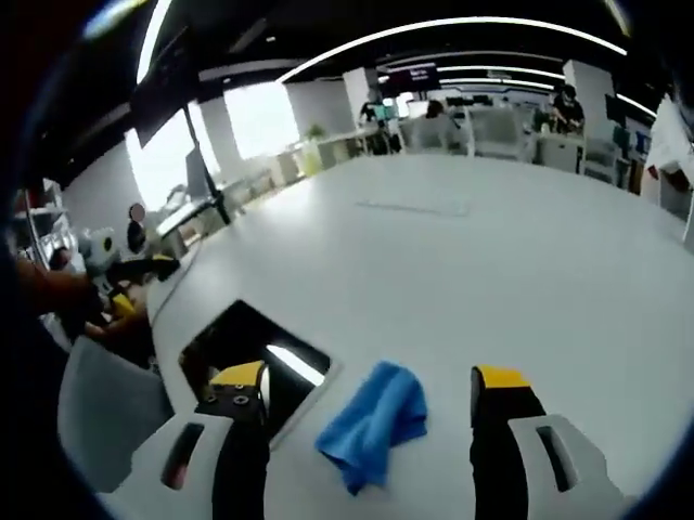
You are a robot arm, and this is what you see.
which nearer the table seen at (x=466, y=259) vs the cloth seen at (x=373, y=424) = cloth
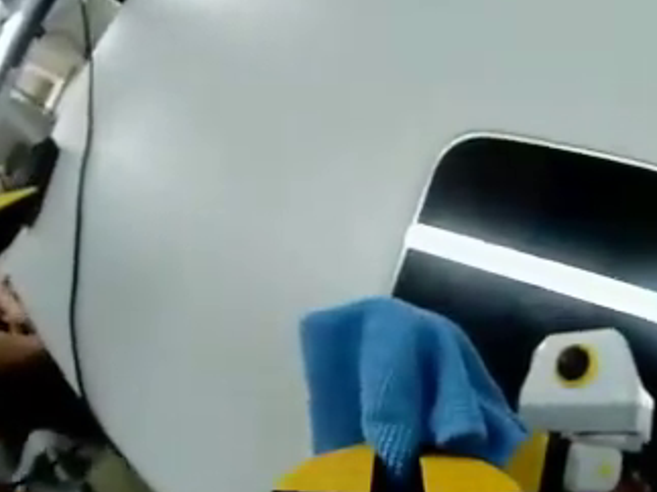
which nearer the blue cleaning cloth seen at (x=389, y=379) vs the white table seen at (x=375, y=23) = blue cleaning cloth
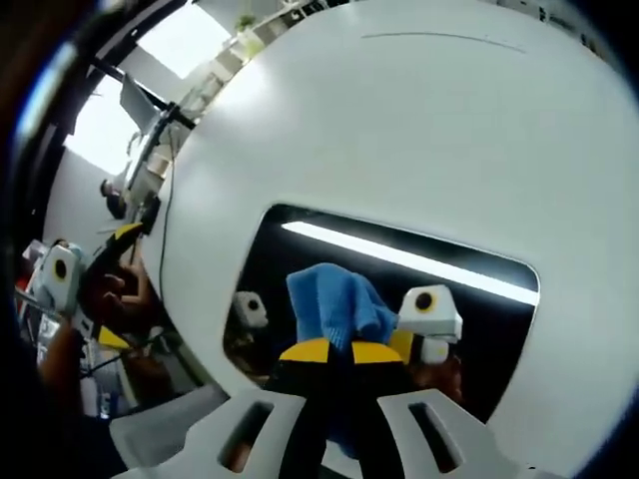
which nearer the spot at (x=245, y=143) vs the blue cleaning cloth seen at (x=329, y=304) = blue cleaning cloth seen at (x=329, y=304)
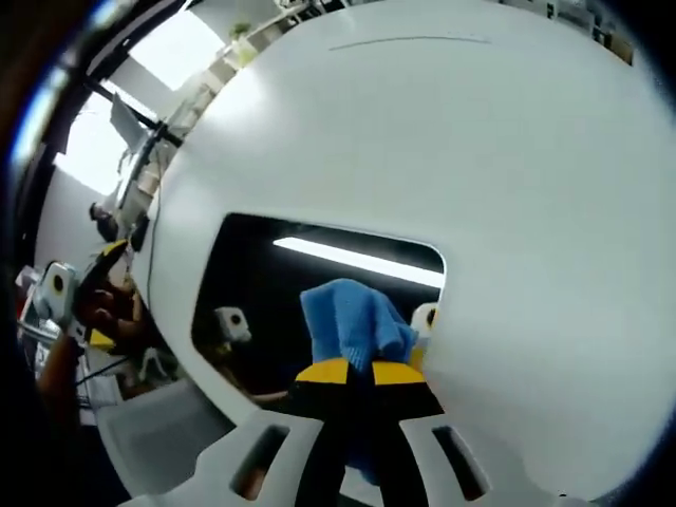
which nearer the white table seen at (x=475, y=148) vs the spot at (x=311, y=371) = spot at (x=311, y=371)
